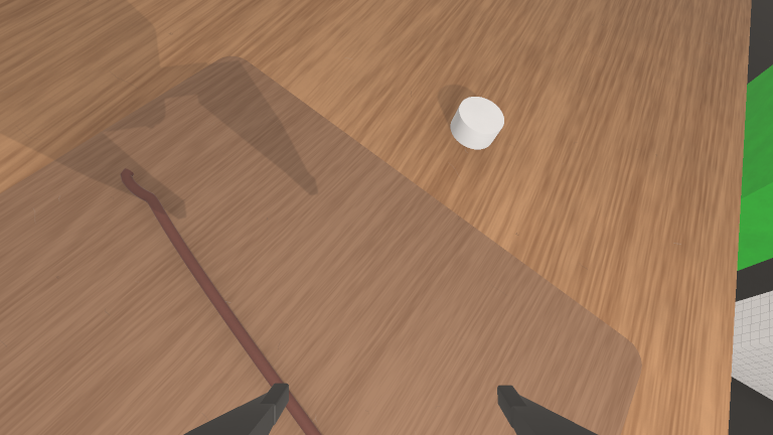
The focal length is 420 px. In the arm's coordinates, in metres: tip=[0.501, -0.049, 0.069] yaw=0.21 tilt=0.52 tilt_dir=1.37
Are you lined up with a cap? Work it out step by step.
Cap: pixel (476, 123)
Spot straight below the gripper: (352, 410)
Error right in the image ≈ 0.093 m
Error up in the image ≈ 0.220 m
Image right, in the arm's axes = (cos(yaw), sin(yaw)) = (cos(0.21), sin(0.21)) = (0.978, 0.208)
Image up, in the arm's axes = (-sin(yaw), cos(yaw)) = (-0.208, 0.978)
Move = error right * image right + error up * image up = 0.093 * (0.978, 0.208) + 0.220 * (-0.208, 0.978) = (0.045, 0.235) m
Target = tip + move = (0.501, -0.049) + (0.045, 0.235) = (0.546, 0.186) m
Length of the move = sqrt(0.045^2 + 0.235^2) = 0.239 m
Lined up (within 0.02 m)? 0.239 >= 0.02, so no
